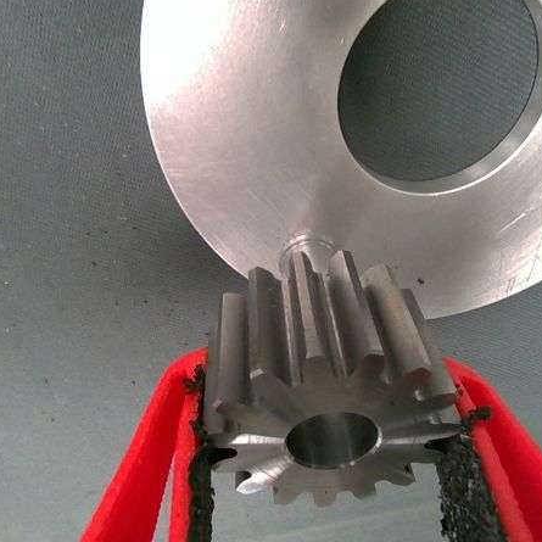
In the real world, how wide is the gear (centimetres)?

3.8 centimeters, roughly.

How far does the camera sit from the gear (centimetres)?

Looks like 7.0 centimeters.

